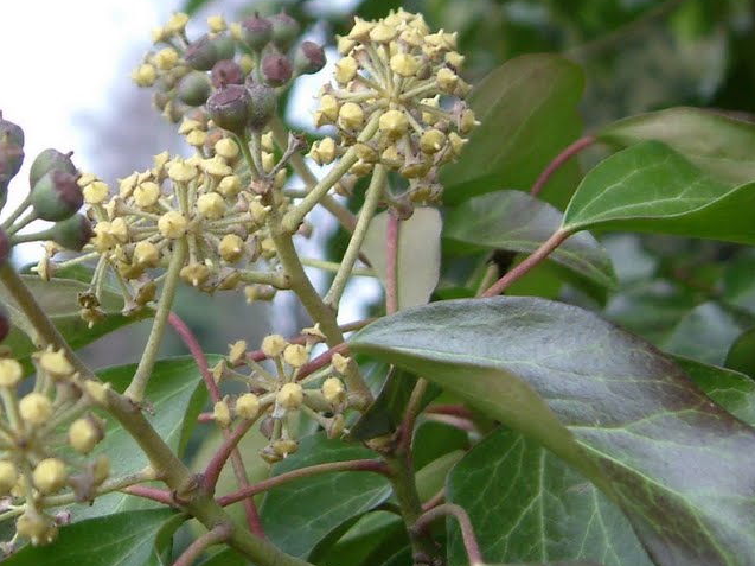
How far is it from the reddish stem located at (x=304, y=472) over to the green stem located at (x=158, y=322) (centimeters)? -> Just about 4cm.
